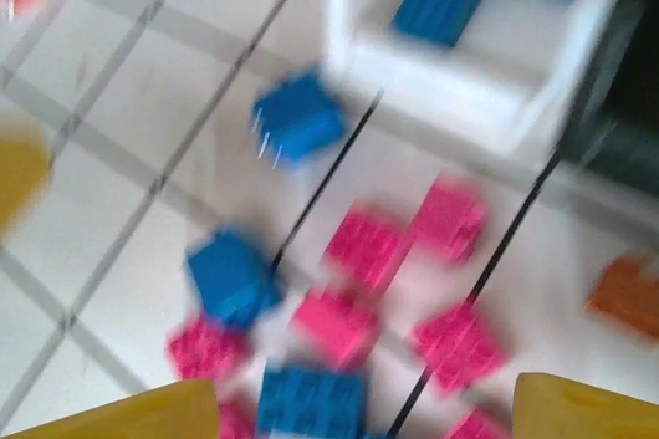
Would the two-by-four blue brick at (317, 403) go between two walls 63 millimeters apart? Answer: Yes
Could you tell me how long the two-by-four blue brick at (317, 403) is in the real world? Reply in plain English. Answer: Around 49 millimeters, longest side.
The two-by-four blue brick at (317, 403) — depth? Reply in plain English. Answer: I'd say 221 millimeters.
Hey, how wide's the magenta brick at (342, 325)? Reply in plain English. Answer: Roughly 27 millimeters.
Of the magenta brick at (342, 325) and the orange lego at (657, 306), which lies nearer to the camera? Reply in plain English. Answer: The orange lego is the nearer one.
